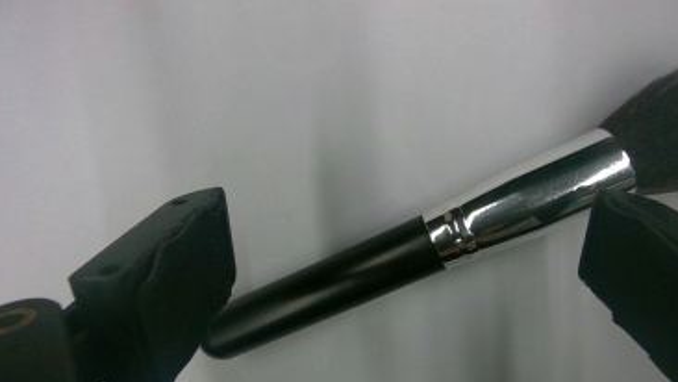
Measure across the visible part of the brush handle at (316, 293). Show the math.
Physical size ≈ 1.6 cm
Endpoints: (305, 267), (327, 316)
Apparent size = √((327 − 305)² + (316 − 267)²) = 54 px
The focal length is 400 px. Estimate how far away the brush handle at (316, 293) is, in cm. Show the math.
Depth = focal length × physical size / apparent size = 400 × 1.6 / 54 = 11.9 cm
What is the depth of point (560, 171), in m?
0.10
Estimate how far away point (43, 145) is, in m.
0.14
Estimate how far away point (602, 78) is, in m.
0.11
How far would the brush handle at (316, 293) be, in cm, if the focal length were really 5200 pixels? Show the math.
Depth = focal length × physical size / apparent size = 5200 × 1.6 / 54 = 154.1 cm
